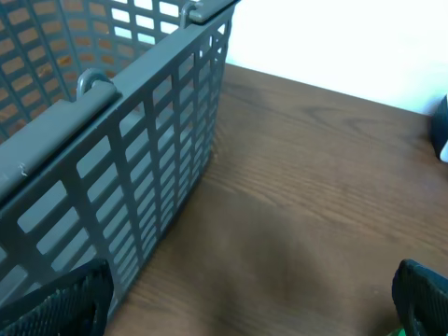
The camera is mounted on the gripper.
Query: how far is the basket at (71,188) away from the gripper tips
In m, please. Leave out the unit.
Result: 0.107
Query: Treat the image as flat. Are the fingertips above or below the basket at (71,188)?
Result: below
